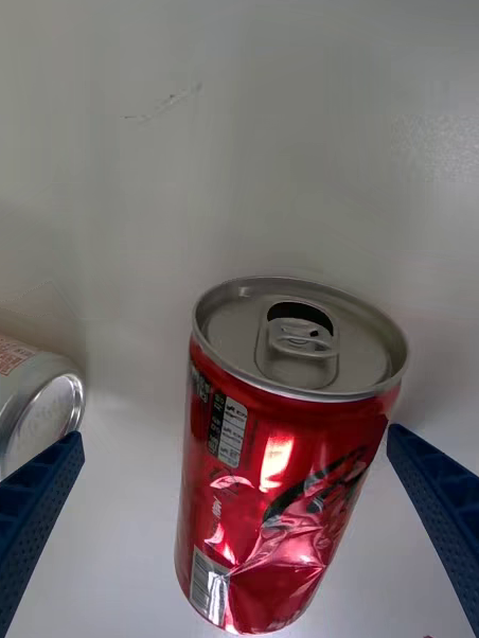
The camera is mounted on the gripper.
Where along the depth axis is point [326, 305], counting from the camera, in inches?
4.7
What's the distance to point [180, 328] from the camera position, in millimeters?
146
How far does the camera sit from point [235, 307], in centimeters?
11.1
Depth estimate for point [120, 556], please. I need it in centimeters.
23.1
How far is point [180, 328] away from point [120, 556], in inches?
6.4
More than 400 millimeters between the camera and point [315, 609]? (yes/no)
no
